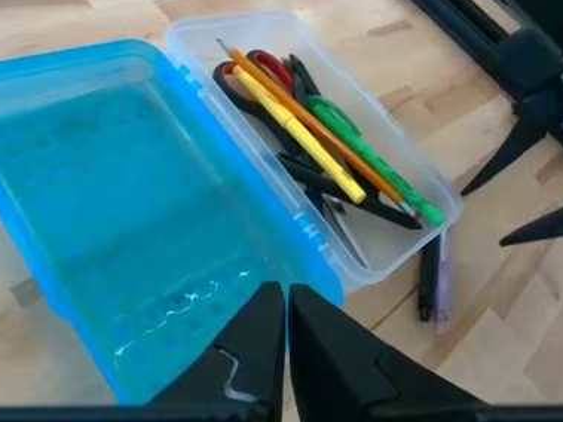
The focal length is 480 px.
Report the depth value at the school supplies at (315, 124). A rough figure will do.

36 cm

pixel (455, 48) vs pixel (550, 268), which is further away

pixel (455, 48)

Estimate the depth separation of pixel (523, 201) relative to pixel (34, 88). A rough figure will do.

20 cm

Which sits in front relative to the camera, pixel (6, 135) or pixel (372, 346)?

pixel (372, 346)

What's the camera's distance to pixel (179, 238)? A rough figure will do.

28 cm

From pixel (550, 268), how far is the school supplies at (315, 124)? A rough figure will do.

25 cm

